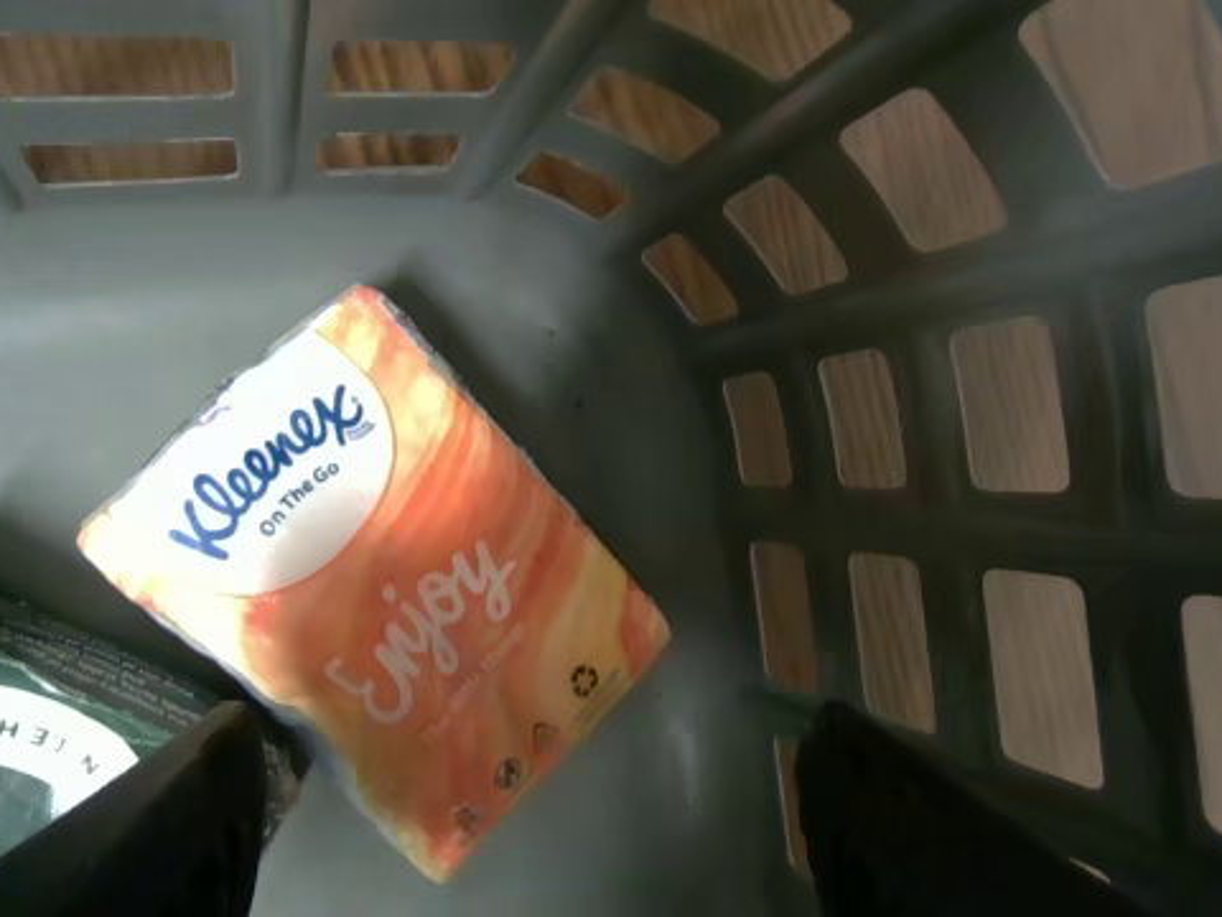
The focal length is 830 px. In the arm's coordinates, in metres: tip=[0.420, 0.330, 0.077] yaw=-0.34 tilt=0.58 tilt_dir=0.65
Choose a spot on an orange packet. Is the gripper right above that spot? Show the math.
Orange packet: pixel (342, 533)
Where the gripper would land: (459, 698)
Offset right in the image ≈ -0.017 m
Offset up in the image ≈ 0.024 m
Image right, in the arm's axes = (cos(yaw), sin(yaw)) = (cos(-0.34), sin(-0.34)) = (0.943, -0.333)
Image up, in the arm's axes = (-sin(yaw), cos(yaw)) = (0.333, 0.943)
Move = offset right * image right + offset up * image up = -0.017 * (0.943, -0.333) + 0.024 * (0.333, 0.943) = (-0.008, 0.028) m
New position = tip + move = (0.420, 0.330) + (-0.008, 0.028) = (0.412, 0.358) m
Distance to move = sqrt((-0.008)^2 + 0.028^2) = 0.029 m
Lined up (within 0.02 m)? 0.029 >= 0.02, so no
